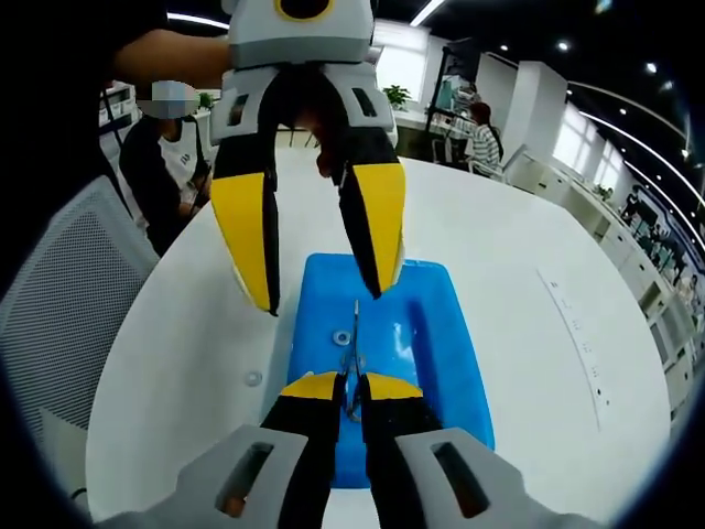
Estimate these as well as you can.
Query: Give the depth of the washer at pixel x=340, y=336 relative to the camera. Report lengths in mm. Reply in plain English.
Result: From where the picture was taken, the washer at pixel x=340, y=336 is about 196 mm away.
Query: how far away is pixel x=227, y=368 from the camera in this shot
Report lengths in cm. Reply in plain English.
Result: The estimated depth of pixel x=227, y=368 from the camera is 16.0 cm.
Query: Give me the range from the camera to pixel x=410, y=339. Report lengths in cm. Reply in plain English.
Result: The camera sees pixel x=410, y=339 at a depth of 20.1 cm.
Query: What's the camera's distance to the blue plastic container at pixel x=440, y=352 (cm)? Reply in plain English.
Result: The blue plastic container at pixel x=440, y=352 sits 17.6 cm from the camera.
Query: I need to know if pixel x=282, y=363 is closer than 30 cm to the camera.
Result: Yes
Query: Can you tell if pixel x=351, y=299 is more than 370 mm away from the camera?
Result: No
